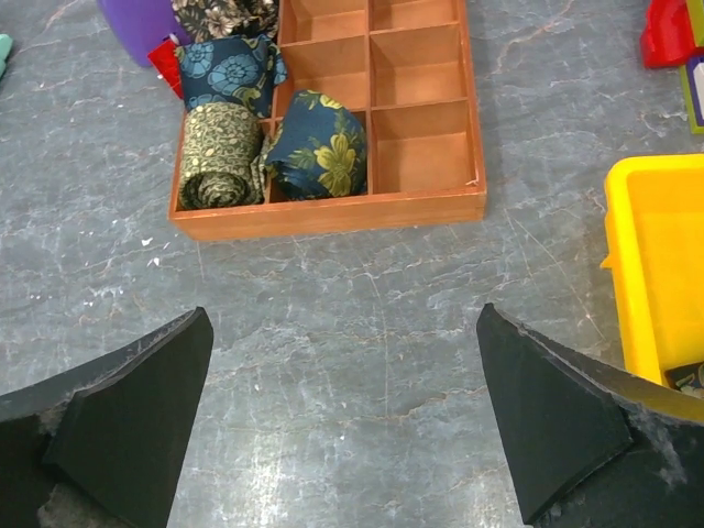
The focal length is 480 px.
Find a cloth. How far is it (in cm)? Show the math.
Pixel: (317, 160)
Endpoints: (316, 92), (316, 198)
Size in the image = 198 - 92 = 106 px
Physical size ≈ 7.8 cm
Distance from the camera = focal length × physical size / size in the image = 480 × 7.8 / 106 = 35.3 cm
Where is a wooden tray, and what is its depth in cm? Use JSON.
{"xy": [375, 52], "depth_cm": 44.4}
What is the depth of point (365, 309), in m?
0.388
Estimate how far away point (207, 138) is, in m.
0.376
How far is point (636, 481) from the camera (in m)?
0.069
